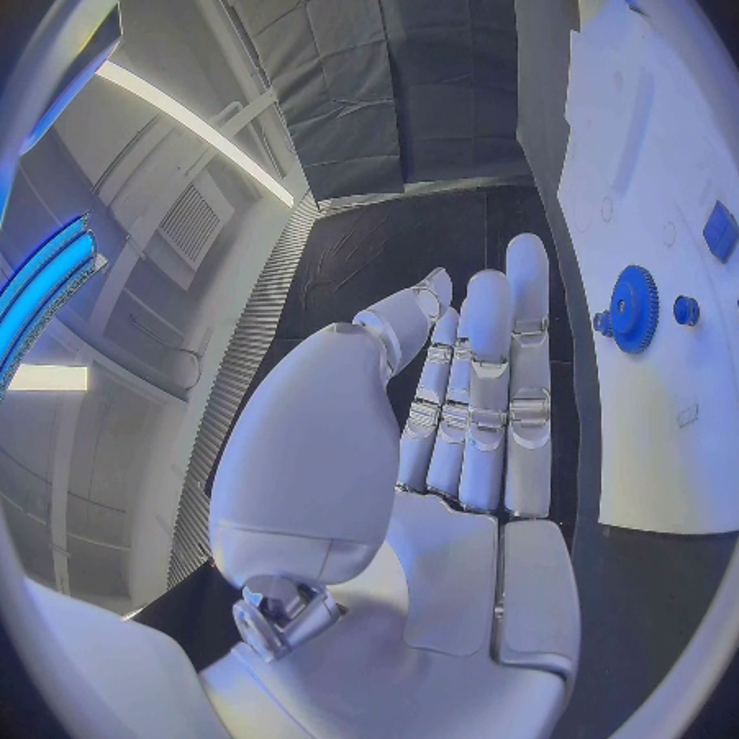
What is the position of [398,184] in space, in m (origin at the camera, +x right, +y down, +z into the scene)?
(0.152, -0.800, 1.039)

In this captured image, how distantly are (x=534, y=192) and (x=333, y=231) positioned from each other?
3.635 ft

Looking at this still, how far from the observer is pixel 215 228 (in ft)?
4.895

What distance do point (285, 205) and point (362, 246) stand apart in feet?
3.709

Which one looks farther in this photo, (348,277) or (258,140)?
(258,140)

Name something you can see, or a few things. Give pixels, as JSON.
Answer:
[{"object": "board", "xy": [639, 412]}, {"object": "gear", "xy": [634, 310]}]

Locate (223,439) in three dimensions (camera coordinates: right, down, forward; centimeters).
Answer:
(-73.5, 28.6, 97.2)

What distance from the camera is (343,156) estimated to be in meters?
0.978

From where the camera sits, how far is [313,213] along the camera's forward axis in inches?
55.42

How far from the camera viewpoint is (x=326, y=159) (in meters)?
1.006

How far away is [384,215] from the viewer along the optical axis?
3.559 ft

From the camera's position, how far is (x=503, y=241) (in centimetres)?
74.8

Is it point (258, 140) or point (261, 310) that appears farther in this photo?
point (258, 140)

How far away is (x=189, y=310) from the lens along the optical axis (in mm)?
1421

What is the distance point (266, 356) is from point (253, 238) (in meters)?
1.165

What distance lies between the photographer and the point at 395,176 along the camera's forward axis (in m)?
1.006

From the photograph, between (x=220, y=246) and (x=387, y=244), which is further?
(x=220, y=246)

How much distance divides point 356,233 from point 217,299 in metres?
1.213
